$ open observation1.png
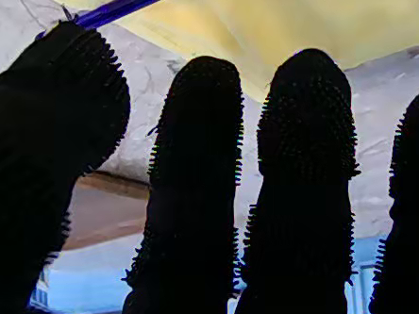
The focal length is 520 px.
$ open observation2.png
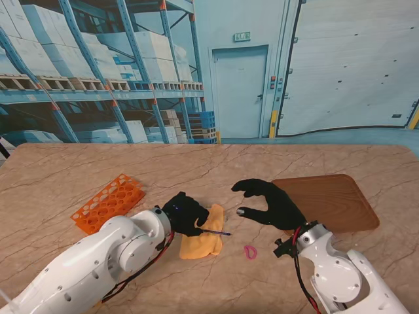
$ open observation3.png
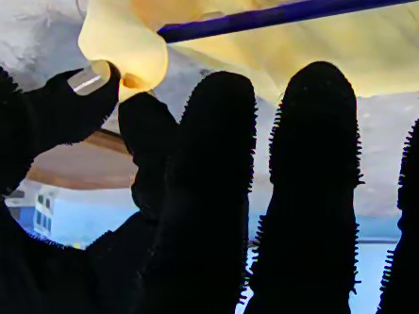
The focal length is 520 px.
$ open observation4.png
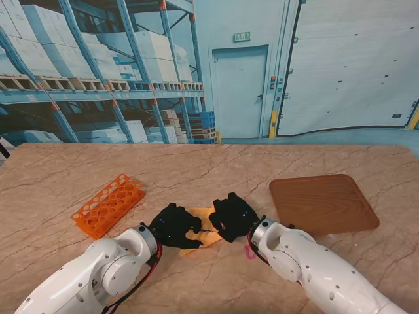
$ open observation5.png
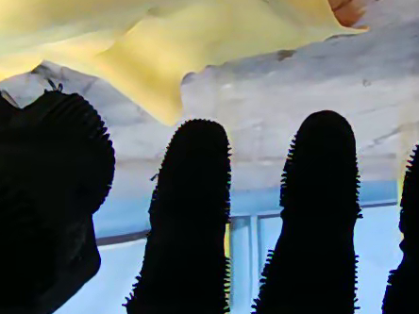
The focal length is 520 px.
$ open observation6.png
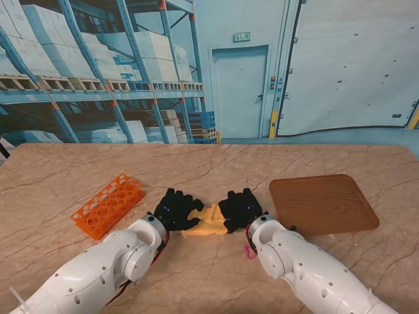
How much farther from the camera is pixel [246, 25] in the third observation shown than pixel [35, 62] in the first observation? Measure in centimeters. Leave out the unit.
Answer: 9.7
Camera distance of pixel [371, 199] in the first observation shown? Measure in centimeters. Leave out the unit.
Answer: 40.4
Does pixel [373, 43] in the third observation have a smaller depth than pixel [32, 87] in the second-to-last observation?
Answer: Yes.
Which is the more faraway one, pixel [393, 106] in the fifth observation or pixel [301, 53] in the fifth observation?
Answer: pixel [393, 106] in the fifth observation
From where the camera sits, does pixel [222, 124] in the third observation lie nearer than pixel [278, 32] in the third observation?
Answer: Yes.
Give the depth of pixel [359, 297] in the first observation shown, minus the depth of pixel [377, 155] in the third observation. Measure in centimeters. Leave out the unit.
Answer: 19.8
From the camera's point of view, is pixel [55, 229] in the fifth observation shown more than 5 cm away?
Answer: Yes.
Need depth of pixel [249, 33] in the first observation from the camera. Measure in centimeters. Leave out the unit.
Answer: 19.3
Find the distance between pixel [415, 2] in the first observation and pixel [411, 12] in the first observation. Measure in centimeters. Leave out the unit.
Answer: 0.6
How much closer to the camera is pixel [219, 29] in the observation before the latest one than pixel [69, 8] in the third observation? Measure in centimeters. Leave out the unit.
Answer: 5.4
